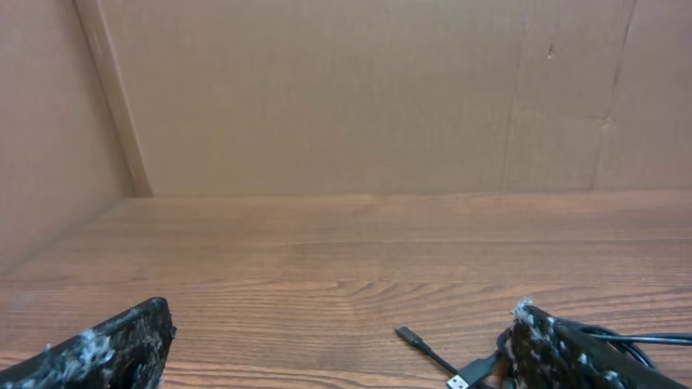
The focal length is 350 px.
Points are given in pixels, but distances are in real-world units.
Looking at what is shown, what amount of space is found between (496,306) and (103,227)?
625 millimetres

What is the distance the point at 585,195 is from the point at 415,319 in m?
0.41

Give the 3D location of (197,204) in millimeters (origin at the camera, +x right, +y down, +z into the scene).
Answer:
(-281, 17, 657)

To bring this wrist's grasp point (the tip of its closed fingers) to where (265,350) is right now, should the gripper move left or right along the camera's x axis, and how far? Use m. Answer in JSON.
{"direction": "left", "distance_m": 0.076}

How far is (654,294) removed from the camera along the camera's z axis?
1.180ft

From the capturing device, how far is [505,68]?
0.54m

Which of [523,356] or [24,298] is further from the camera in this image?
[24,298]

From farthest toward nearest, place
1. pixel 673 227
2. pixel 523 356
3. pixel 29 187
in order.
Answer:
pixel 29 187 → pixel 673 227 → pixel 523 356

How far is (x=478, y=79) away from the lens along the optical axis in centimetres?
54.7

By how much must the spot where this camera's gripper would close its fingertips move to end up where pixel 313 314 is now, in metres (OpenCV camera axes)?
(-0.035, 0.092, 0.275)

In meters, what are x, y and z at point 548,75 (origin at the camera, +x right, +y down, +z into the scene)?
(0.309, -0.185, 0.533)

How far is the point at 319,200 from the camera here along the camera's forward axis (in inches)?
25.05

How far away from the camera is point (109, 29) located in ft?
1.92

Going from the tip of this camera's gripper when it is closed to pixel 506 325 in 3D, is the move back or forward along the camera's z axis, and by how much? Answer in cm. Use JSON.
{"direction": "forward", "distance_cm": 24.2}

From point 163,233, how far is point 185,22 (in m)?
0.34

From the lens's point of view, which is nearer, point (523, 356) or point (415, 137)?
point (523, 356)

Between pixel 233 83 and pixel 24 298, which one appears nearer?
pixel 24 298

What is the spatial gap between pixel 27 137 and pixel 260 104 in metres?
0.36

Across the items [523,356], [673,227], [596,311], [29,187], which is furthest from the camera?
[29,187]

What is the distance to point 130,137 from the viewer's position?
0.67 m

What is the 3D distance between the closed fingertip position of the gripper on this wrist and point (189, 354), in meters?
0.30

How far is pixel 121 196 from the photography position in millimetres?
716

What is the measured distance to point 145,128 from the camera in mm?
647

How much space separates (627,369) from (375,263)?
390mm

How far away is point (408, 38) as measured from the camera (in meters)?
0.54

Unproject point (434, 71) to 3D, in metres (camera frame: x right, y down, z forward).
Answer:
(0.137, -0.194, 0.550)

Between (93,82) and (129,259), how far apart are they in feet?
1.25
